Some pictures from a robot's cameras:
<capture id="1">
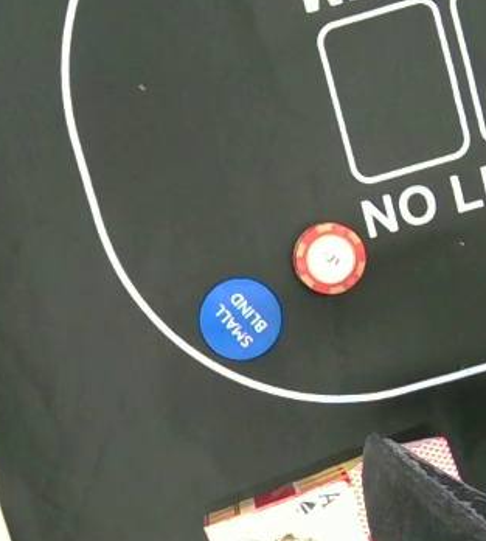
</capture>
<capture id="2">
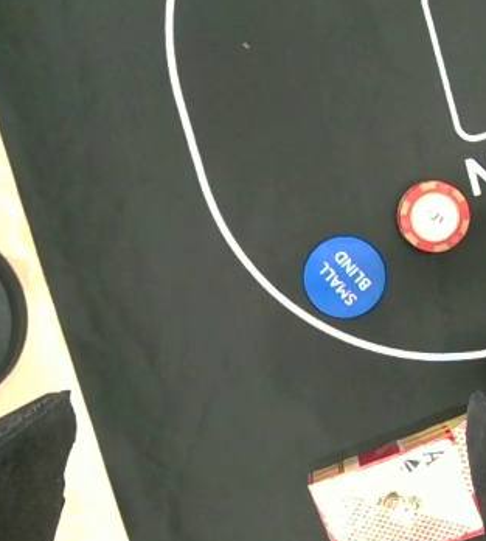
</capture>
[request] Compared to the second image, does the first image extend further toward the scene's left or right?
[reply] Right.
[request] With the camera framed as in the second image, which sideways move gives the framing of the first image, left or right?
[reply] Right.
